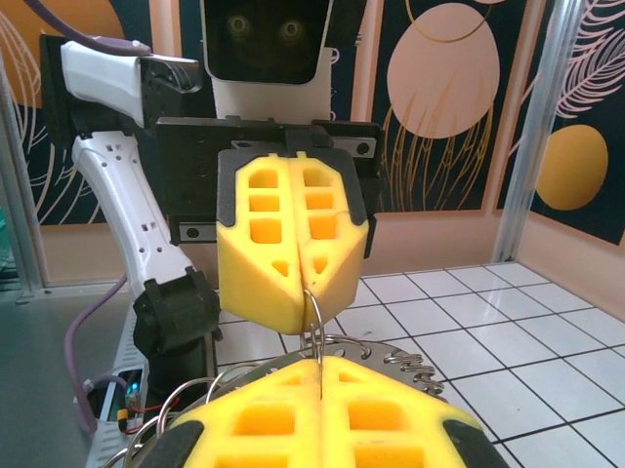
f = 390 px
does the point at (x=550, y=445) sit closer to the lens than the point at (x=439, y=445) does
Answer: No
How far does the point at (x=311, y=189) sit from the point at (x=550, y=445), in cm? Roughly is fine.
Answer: roughly 47 centimeters
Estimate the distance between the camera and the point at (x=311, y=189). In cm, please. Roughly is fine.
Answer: 14 centimeters or so.
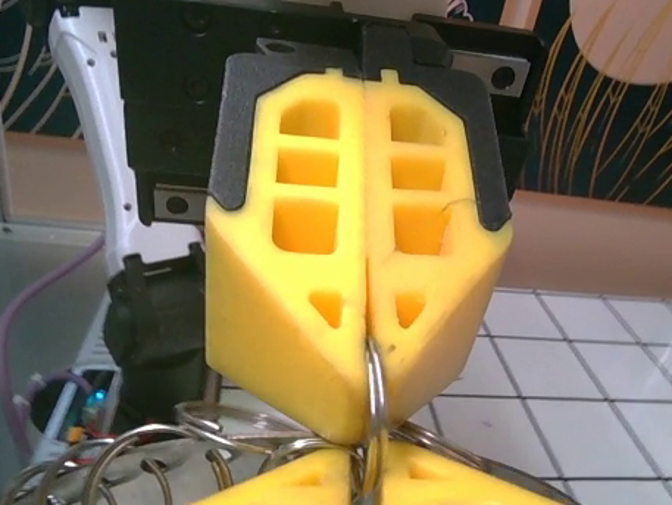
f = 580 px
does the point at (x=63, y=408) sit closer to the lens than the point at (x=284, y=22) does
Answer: No
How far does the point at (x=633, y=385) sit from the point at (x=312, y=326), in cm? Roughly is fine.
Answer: roughly 65 centimeters
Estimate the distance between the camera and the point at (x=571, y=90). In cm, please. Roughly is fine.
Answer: 72 centimeters or so.
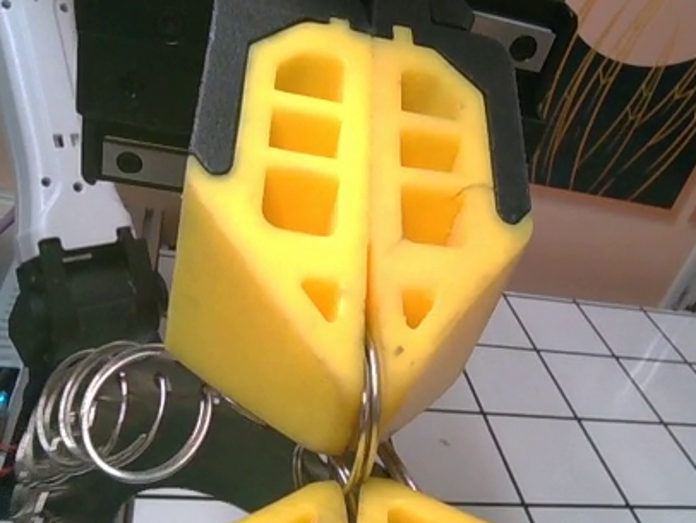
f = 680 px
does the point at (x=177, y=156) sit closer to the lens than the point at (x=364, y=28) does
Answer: No
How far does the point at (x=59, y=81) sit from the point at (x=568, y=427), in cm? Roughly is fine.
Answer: roughly 51 centimeters
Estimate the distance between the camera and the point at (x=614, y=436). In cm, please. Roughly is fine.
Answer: 64 centimeters or so.
